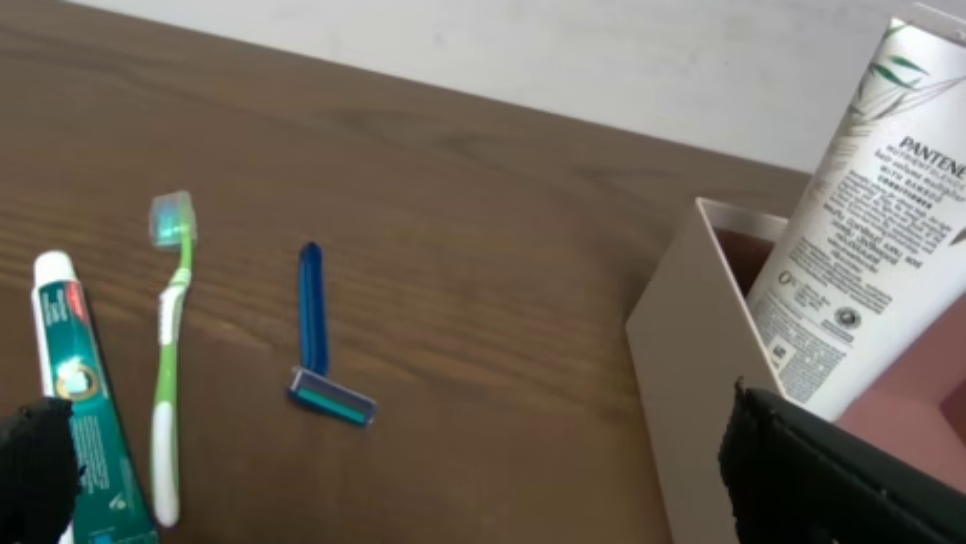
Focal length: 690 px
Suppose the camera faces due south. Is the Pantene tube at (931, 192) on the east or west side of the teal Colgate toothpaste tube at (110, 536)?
west
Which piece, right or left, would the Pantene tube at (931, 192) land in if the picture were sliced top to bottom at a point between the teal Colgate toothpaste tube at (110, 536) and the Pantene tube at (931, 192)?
right
